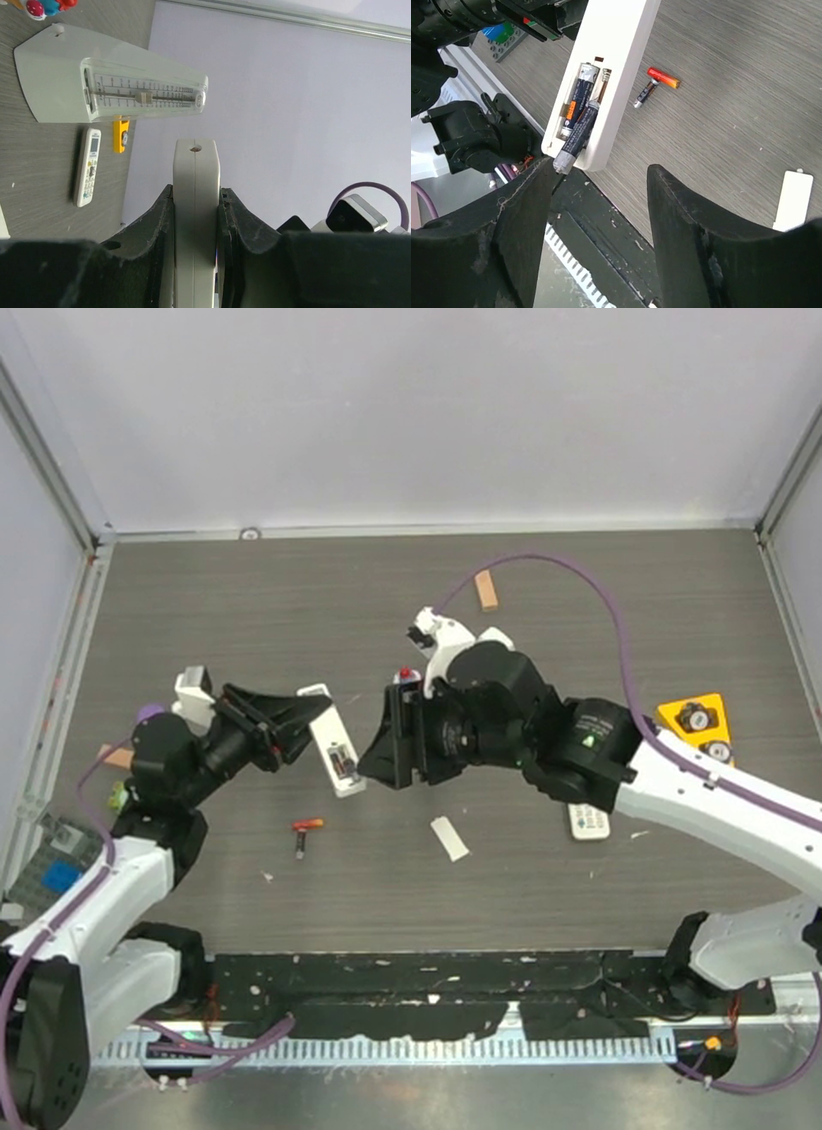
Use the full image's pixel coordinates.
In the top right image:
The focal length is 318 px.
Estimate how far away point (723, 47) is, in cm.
34.8
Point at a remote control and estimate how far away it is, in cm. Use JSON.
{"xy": [622, 45], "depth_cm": 16.7}
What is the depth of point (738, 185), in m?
0.337
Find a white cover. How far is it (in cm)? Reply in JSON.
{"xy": [794, 198], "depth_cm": 30.6}
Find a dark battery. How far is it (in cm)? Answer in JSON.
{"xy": [646, 95], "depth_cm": 39.2}
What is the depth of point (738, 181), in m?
0.337
